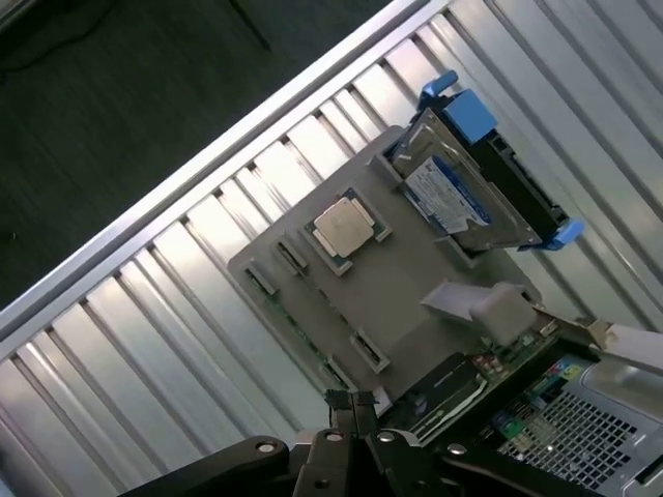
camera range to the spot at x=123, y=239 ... 37.7 cm
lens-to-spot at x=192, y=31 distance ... 123.1 cm
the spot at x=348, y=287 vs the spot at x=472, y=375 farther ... The spot at x=348, y=287
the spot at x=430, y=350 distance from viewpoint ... 37.1 cm
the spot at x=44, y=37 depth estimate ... 122.5 cm
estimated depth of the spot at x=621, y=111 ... 39.4 cm
